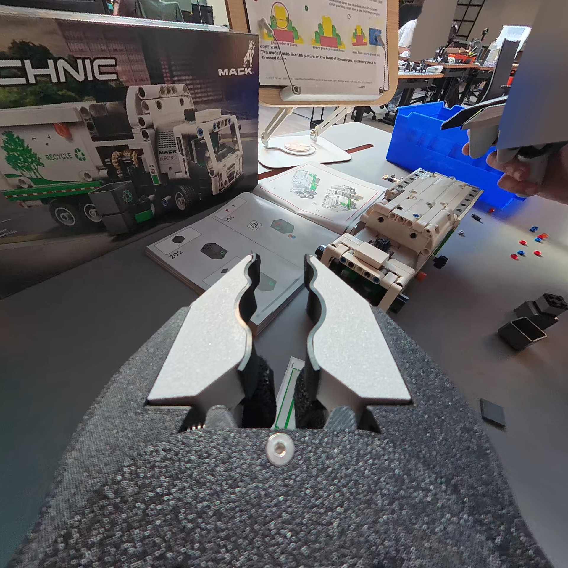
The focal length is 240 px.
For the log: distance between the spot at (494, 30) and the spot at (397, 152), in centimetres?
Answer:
641.4
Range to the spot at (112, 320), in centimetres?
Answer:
22.4
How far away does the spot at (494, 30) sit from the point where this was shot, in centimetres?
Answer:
412.9
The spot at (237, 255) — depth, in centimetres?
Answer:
29.3
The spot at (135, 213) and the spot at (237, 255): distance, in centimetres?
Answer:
12.9
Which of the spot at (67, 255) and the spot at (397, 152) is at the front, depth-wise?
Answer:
spot at (67, 255)
